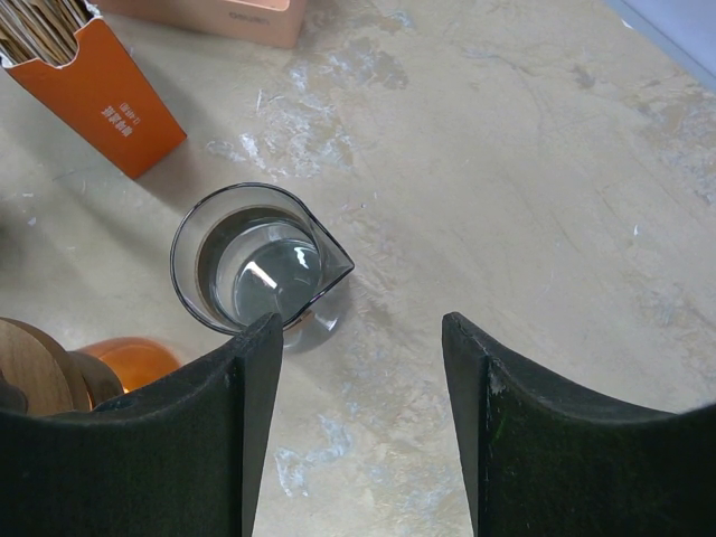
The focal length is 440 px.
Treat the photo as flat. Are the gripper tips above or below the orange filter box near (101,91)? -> Below.
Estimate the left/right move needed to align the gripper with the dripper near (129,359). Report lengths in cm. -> Left: 14.8 cm.
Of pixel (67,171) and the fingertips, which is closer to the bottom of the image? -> The fingertips.
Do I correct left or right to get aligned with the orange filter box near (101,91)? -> Left.
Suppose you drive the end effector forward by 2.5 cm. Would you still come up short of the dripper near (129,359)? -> Yes.
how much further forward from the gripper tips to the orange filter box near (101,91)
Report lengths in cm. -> 15.9 cm.
